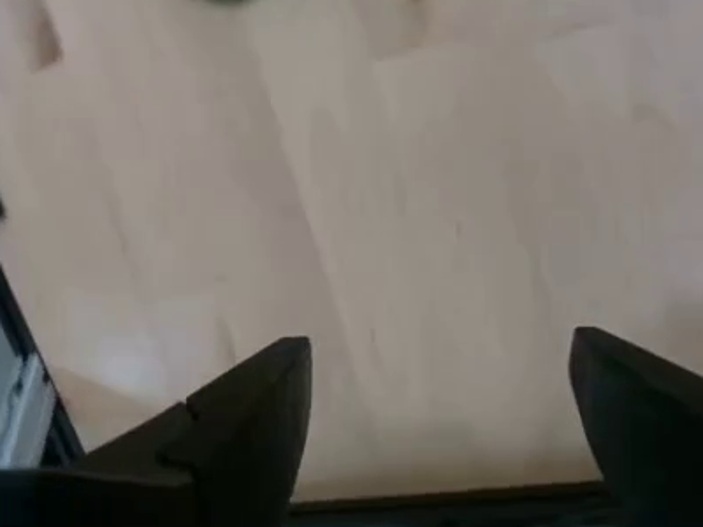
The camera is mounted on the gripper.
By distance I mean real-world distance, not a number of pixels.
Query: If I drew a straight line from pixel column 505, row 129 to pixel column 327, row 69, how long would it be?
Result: Just about 0.076 m.
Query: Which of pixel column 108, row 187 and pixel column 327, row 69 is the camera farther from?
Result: Pixel column 108, row 187, I'd say.
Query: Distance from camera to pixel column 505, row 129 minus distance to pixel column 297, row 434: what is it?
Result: Around 0.124 m, I think.
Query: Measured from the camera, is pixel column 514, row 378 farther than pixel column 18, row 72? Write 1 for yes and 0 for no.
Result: 0
